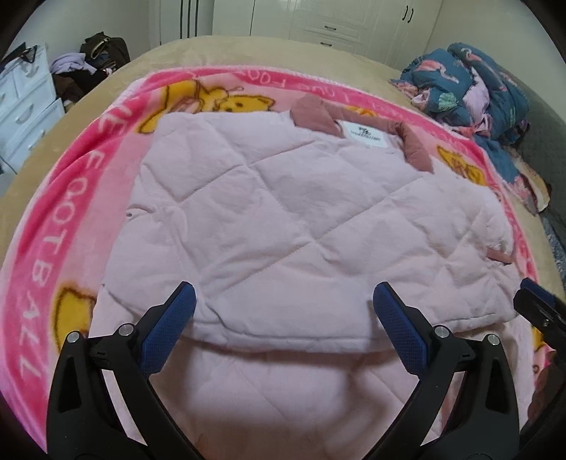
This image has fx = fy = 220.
Operator: the depth at the pale pink quilted jacket near (290, 198)? Round it. Reply in plain English.
Robot: Depth: 14 centimeters.
Operator: Check: pixel (222, 252) nearer than 26 centimeters to camera?
Robot: Yes.
Operator: Pixel (396, 111) is how far from the camera? Round it. Reply in plain English.
Robot: Around 46 centimeters.
Operator: What's the distance from my viewpoint to pixel (214, 383)? Round it. Reply in plain English.
Robot: Around 10 centimeters.
Operator: What's the z-distance of pixel (141, 273) from the camera? Round it. Reply in plain English.
Robot: I'd estimate 11 centimeters.
Operator: Work out how much farther pixel (186, 383) lies from the camera than pixel (406, 343) does. Round it. Reply in plain English.
Robot: 3 centimeters, approximately.
